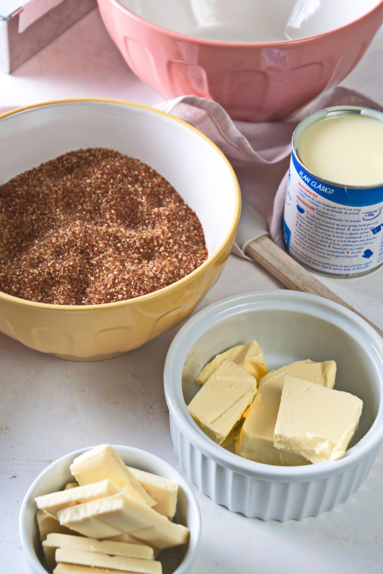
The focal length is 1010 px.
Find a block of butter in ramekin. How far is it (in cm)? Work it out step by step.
Position in the image: (269, 408)
Opposite edges: (249, 459), (310, 360)
Size in the image = sqrt((310 - 249)^2 + (459 - 360)^2) = 116 px
Physical size: about 5.5 cm
Distance = focal length * physical size / size in the image = 1010 * 5.5 / 116 = 47.9 cm
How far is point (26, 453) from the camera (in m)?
0.491
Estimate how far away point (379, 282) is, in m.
0.575
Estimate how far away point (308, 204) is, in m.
0.540
